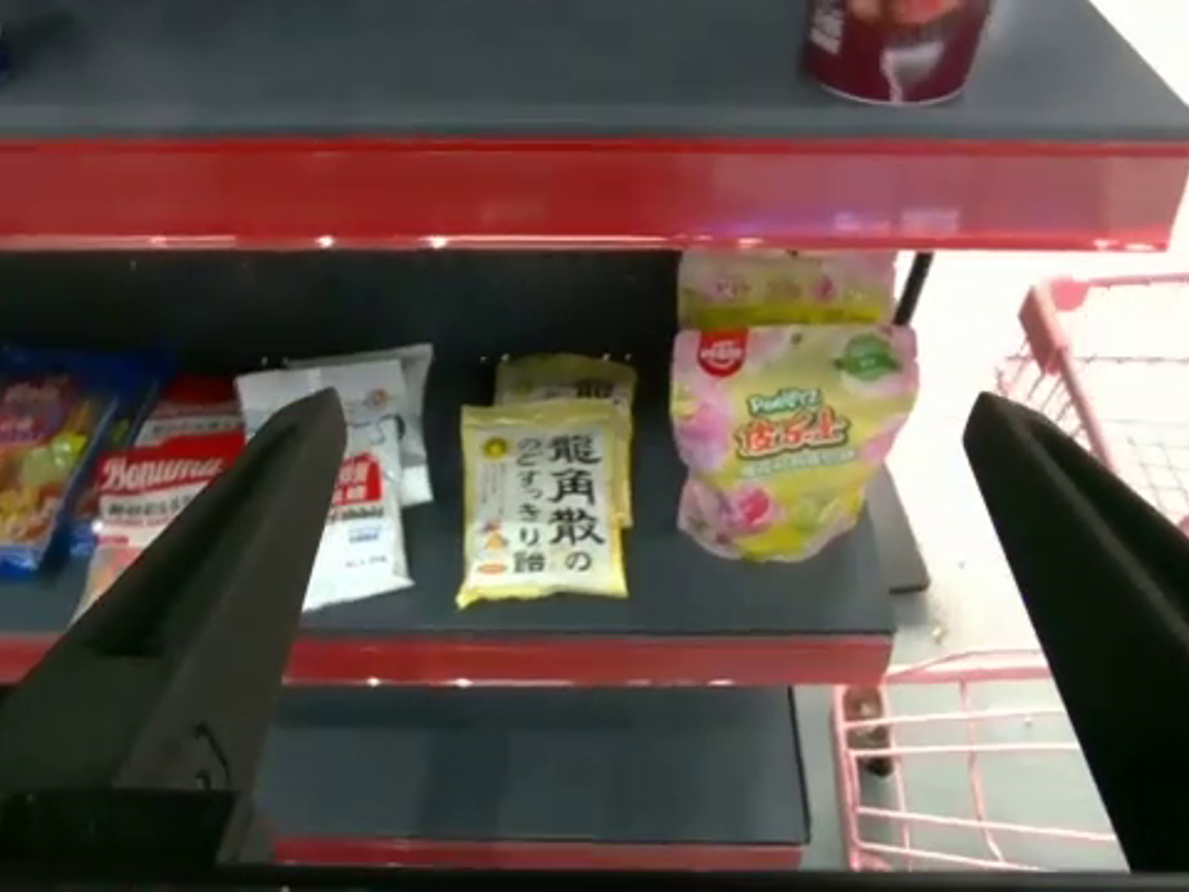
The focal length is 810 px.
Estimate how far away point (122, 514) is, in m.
0.657
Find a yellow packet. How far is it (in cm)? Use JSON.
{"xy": [538, 447], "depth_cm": 69.4}
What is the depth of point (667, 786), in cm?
94.2
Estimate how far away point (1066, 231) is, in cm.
31.5
